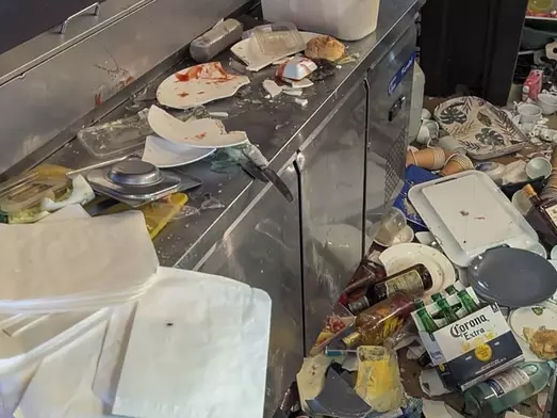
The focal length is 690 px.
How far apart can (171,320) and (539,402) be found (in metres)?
1.09

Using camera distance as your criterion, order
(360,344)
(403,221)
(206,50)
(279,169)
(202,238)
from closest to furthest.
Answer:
(202,238), (279,169), (206,50), (360,344), (403,221)

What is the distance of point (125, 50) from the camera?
4.01 ft

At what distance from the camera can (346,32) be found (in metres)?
1.47

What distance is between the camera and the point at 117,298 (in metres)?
0.83

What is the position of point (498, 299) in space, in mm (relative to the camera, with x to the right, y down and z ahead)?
(574, 235, 1770)

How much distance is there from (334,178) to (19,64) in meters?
0.68

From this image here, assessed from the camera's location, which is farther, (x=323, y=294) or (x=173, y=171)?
(x=323, y=294)

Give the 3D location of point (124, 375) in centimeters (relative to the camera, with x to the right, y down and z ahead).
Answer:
(-17, 18, 75)

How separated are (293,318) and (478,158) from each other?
3.99 feet

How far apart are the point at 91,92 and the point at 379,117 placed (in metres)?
0.75

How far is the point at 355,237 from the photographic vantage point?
1705 mm

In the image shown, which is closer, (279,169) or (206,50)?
(279,169)

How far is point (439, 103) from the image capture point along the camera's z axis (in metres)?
2.65

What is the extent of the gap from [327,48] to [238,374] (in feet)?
2.67

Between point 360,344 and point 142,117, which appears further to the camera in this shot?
point 360,344

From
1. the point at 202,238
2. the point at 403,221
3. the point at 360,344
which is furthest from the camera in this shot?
the point at 403,221

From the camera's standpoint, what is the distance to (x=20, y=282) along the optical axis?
83cm

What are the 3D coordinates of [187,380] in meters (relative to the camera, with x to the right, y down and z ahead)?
(-0.10, 0.19, 0.76)

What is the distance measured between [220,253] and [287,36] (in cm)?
61

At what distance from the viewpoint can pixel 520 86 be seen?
2721 millimetres

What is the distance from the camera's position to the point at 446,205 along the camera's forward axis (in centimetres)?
206

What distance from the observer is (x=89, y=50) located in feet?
3.75
